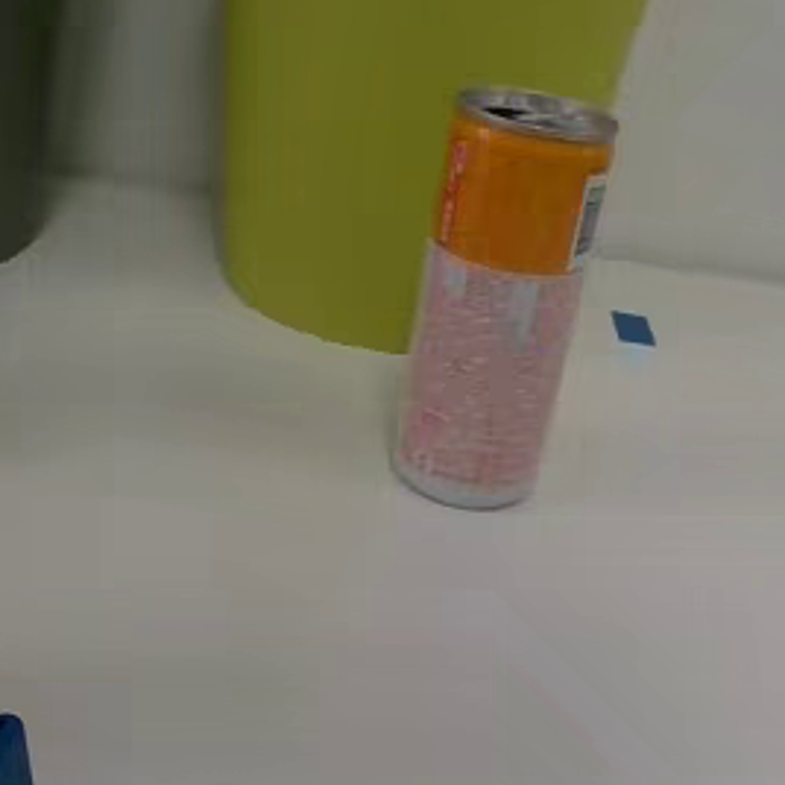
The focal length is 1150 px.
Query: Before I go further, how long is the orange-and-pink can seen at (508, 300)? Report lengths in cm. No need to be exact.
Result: 14 cm
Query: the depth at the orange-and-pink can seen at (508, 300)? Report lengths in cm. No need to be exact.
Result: 36 cm
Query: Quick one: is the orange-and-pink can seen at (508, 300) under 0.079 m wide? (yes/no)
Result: Yes
